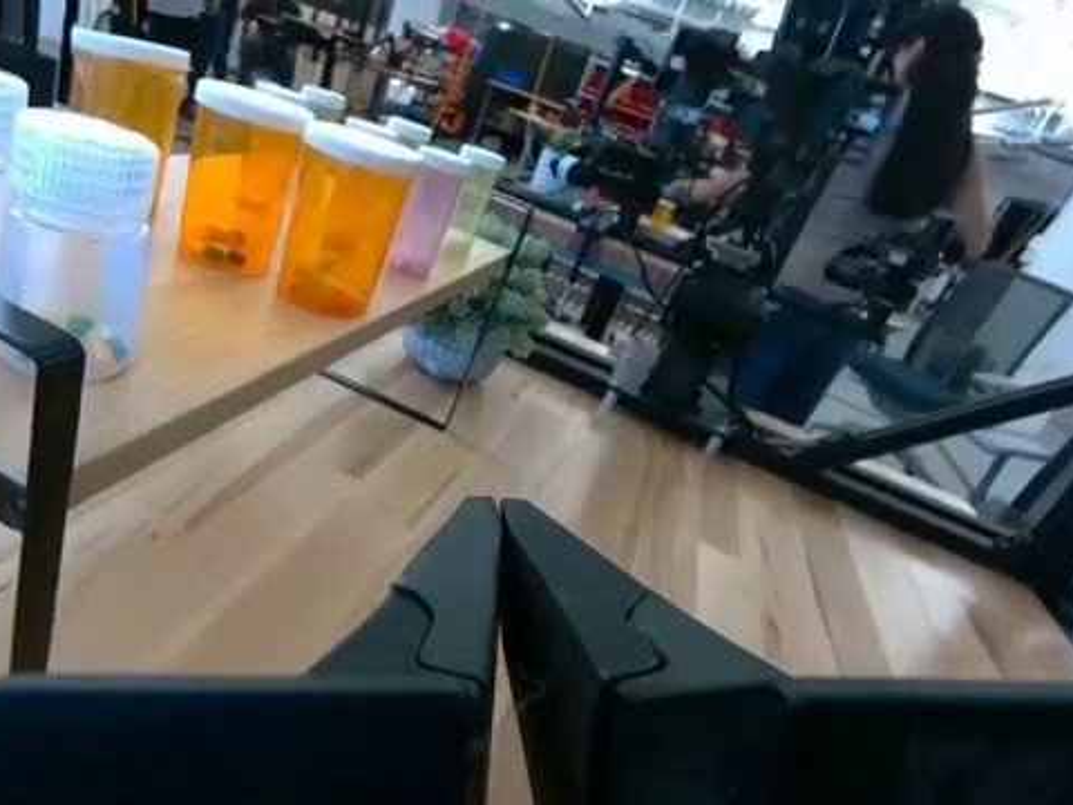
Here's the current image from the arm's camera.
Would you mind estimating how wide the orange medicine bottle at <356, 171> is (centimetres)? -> About 3.7 centimetres across.
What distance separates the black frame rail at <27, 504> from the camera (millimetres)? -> About 151 millimetres.
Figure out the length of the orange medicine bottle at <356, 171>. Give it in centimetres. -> 6.8 centimetres, roughly.
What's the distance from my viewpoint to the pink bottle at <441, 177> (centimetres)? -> 35.3 centimetres.
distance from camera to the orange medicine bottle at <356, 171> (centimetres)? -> That's 26.0 centimetres.
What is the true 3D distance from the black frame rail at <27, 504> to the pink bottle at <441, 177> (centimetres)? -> Around 25.7 centimetres, point to point.
